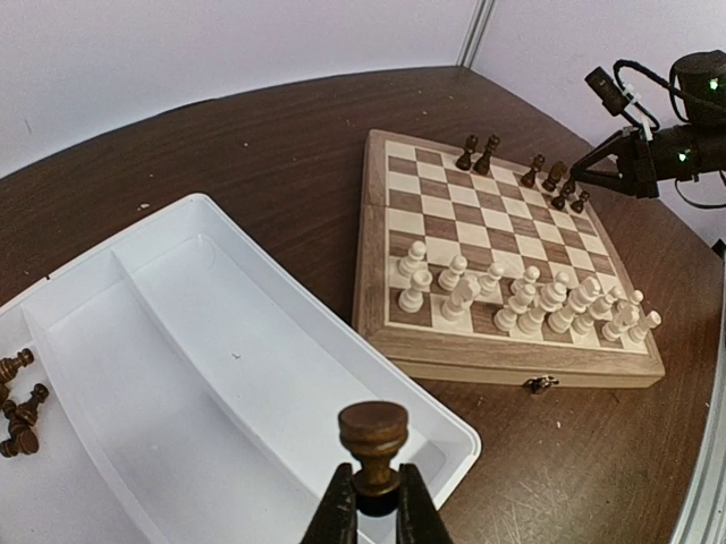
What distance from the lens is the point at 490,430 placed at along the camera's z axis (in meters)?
0.243

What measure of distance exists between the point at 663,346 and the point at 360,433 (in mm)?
411

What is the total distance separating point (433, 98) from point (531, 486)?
0.580 meters

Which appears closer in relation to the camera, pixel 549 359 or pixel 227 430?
pixel 227 430

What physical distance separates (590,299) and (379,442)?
0.233 m

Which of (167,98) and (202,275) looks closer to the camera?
(202,275)

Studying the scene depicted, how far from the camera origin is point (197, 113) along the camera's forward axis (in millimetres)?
423

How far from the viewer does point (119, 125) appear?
15.65 inches

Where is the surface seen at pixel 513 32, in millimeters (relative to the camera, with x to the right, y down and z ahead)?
(317, -567, 698)

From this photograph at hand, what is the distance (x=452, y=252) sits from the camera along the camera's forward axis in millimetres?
310

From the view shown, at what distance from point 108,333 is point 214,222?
0.378 ft

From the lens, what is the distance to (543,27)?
640mm

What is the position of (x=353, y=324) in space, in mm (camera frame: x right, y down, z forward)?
(-14, 29, 264)

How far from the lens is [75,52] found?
0.292 meters

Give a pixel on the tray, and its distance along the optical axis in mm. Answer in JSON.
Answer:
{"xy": [228, 373], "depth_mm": 229}

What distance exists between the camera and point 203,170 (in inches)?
13.88

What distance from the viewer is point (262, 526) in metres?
0.175

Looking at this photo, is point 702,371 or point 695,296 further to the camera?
point 695,296
